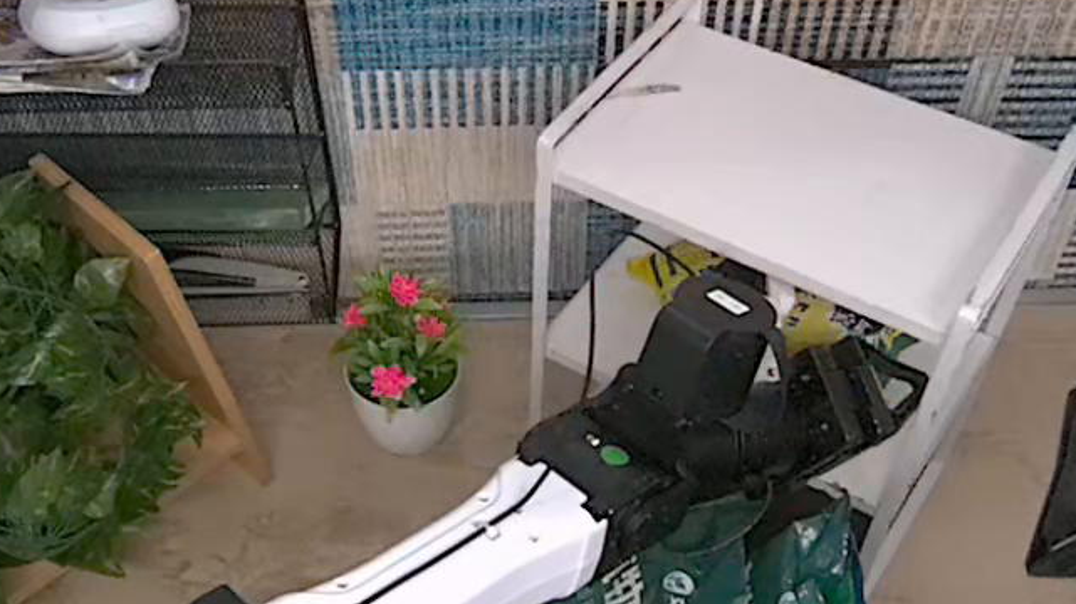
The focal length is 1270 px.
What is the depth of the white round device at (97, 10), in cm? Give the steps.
Real size ≈ 11.5 cm
Endpoints: (14, 10), (180, 10)
Size in the image = 180 - 14 = 166 px
Distance = focal length * real size / size in the image = 1270 * 11.5 / 166 = 88.0 cm
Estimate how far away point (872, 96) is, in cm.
88.2
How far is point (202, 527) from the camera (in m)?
1.079
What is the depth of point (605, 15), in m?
1.035
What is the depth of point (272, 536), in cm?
107.3
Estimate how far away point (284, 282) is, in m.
1.113
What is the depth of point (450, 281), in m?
1.245
